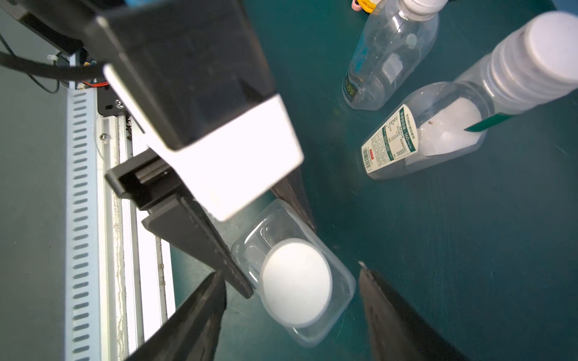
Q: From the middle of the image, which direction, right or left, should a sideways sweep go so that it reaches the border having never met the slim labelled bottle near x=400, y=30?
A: Left
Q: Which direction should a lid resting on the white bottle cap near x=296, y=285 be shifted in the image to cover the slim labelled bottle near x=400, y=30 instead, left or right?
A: Right
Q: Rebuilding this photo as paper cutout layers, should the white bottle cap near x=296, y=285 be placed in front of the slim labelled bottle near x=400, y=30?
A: Yes
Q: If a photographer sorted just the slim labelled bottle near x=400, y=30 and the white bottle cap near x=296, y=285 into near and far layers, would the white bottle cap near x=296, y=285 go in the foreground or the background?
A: The foreground
